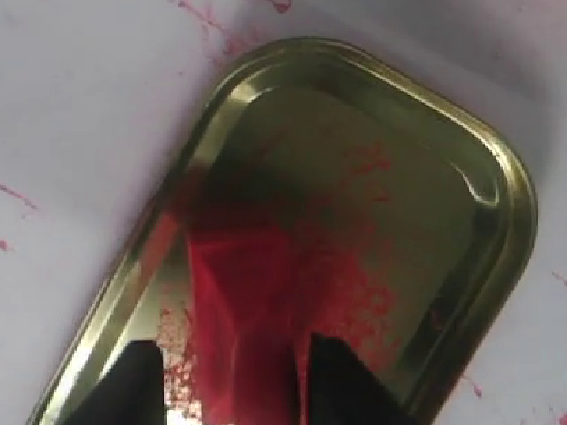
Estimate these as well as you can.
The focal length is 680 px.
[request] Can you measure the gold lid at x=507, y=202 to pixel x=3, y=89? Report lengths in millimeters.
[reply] 120
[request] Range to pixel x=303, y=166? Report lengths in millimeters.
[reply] 161
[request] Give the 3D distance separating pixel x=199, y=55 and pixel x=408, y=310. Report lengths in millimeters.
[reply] 80
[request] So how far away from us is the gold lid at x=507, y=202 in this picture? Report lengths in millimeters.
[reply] 170
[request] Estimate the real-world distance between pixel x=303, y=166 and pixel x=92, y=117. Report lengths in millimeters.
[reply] 50
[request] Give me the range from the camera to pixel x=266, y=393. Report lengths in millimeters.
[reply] 122
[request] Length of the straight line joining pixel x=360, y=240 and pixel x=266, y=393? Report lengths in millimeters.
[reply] 56
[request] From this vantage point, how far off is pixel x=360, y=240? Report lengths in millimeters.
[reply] 168
